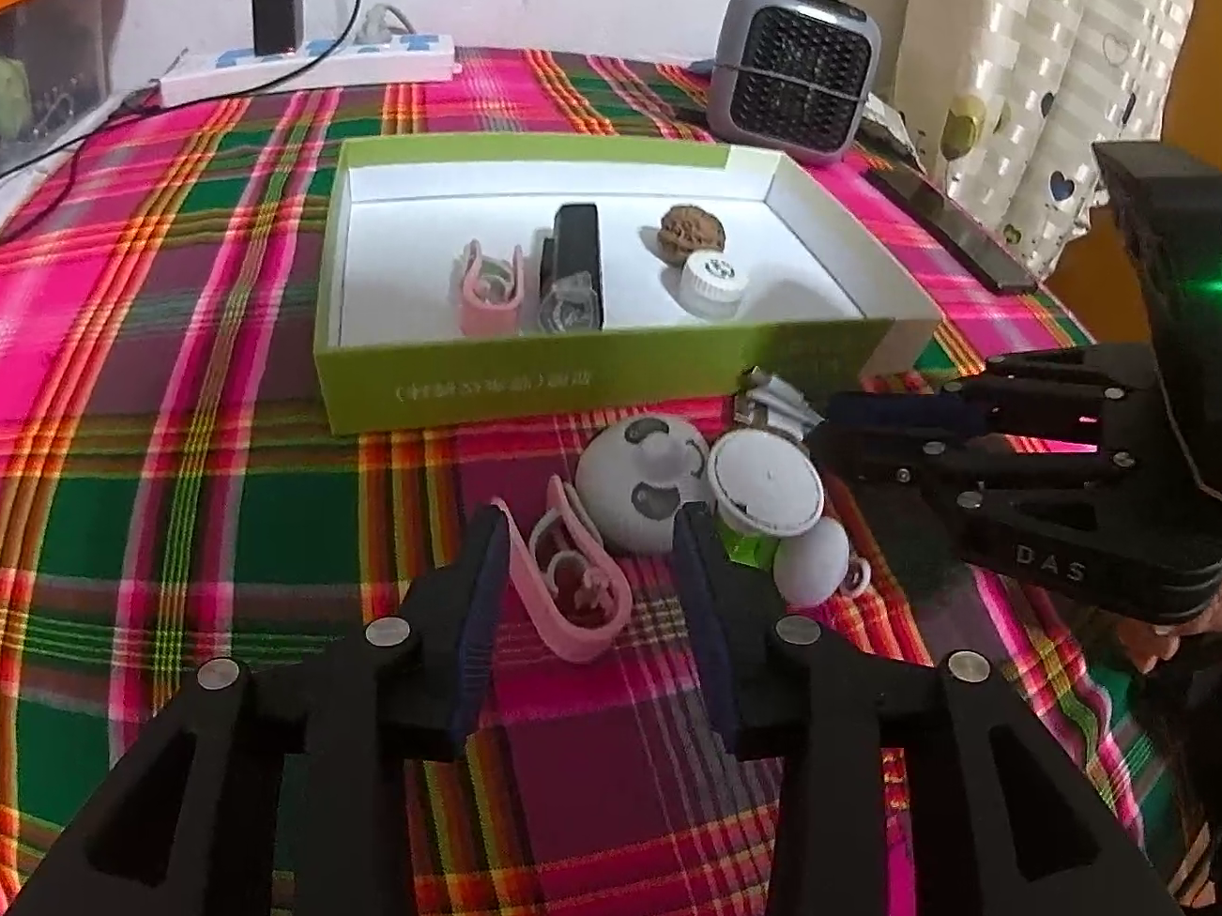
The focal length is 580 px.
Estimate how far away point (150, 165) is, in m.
0.274
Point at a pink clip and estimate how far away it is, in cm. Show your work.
Location: (492, 292)
Endpoints: (460, 287), (523, 294)
Size in pixels = sqrt((523 - 460)^2 + (294 - 287)^2) = 63 px
Physical size ≈ 2.3 cm
Distance from the camera = focal length * physical size / size in pixels = 580 * 2.3 / 63 = 21.2 cm
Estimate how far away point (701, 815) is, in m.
0.107
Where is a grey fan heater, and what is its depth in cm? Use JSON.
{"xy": [800, 54], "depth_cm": 34.6}
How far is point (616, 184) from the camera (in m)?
0.296
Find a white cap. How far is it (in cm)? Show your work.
Location: (710, 288)
Endpoints: (681, 271), (741, 299)
Size in pixels = sqrt((741 - 681)^2 + (299 - 271)^2) = 66 px
Physical size ≈ 2.7 cm
Distance from the camera = focal length * physical size / size in pixels = 580 * 2.7 / 66 = 23.7 cm
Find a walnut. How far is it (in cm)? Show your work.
Location: (690, 228)
Endpoints: (658, 242), (718, 221)
Size in pixels = sqrt((718 - 658)^2 + (242 - 221)^2) = 64 px
Physical size ≈ 2.9 cm
Distance from the camera = focal length * physical size / size in pixels = 580 * 2.9 / 64 = 26.3 cm
